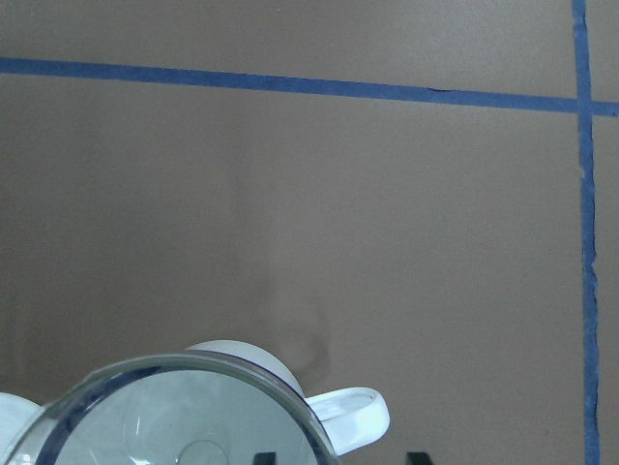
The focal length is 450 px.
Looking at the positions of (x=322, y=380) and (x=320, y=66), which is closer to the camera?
(x=322, y=380)

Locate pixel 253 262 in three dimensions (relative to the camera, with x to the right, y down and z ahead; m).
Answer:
(-0.033, 0.016, 0.268)

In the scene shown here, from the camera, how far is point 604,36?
0.295m

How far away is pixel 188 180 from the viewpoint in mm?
271

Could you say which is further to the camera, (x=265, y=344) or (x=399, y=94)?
(x=399, y=94)

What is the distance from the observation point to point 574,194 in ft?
0.926

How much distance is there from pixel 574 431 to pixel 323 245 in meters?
0.186

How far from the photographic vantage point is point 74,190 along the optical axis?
267mm

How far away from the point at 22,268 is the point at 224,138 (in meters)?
0.140

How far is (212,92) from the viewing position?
278mm

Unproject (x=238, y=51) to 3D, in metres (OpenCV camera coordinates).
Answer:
(-0.045, -0.114, 0.282)

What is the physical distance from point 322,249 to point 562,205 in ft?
0.503

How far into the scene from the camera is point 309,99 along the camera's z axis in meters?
0.281

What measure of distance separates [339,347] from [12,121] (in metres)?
0.239

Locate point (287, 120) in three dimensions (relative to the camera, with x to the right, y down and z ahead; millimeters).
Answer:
(-13, -70, 278)

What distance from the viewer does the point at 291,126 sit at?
278mm

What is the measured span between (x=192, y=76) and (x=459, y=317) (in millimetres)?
220

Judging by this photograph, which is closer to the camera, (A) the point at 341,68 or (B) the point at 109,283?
(B) the point at 109,283

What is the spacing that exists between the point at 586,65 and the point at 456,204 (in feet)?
0.428

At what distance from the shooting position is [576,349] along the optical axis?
10.69 inches

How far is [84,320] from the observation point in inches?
10.19
